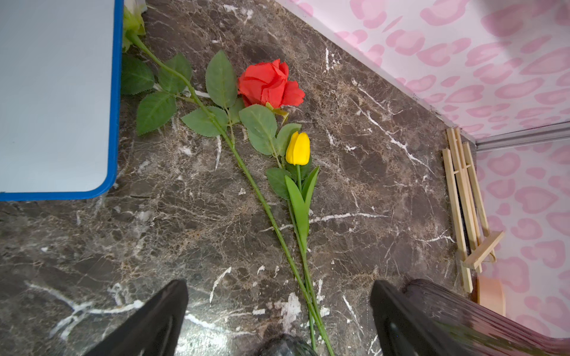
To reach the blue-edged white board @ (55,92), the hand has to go left.
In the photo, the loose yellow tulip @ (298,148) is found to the right of the gripper.
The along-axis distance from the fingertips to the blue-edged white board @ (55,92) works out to 11.3 centimetres.
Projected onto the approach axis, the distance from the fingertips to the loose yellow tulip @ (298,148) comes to 20.1 centimetres.
